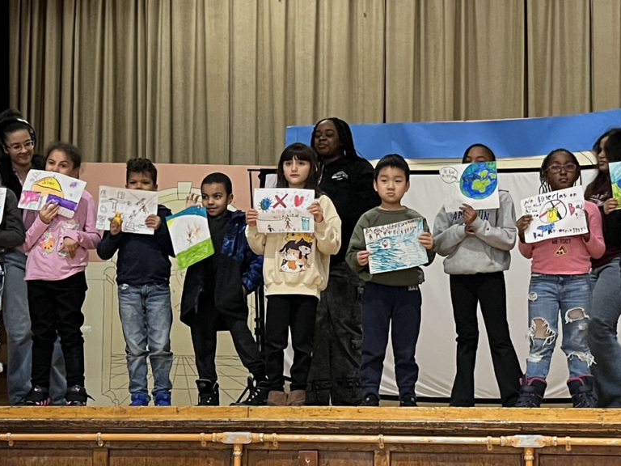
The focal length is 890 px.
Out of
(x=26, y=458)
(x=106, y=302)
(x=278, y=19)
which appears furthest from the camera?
(x=278, y=19)

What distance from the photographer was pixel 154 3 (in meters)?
7.79

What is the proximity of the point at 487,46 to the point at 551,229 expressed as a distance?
3072 mm

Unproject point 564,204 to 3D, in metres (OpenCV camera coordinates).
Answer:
(1.27, -0.14, 4.47)

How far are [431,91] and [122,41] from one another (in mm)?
2778

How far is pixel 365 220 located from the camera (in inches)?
184

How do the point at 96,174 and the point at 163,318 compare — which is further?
the point at 96,174

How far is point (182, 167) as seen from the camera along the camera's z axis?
656 centimetres

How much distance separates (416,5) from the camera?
7345mm

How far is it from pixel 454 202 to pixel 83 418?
6.95 ft

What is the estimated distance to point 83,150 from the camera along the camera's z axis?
7.82m

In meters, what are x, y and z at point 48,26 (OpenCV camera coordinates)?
(-2.36, -1.86, 7.90)

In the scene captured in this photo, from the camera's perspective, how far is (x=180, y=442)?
4.07 meters

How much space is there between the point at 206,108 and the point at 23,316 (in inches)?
131

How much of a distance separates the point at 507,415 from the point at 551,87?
12.3 feet

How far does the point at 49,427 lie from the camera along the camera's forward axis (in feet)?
13.4

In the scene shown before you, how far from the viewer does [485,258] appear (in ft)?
15.0

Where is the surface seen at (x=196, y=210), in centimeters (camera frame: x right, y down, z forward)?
(-60, -12, 465)

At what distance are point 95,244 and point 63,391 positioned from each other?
0.89 metres

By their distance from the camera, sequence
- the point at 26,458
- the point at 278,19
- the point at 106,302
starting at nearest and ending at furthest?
the point at 26,458
the point at 106,302
the point at 278,19

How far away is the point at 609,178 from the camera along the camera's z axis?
4770 millimetres

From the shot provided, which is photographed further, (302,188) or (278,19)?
(278,19)

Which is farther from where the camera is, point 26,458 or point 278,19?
point 278,19
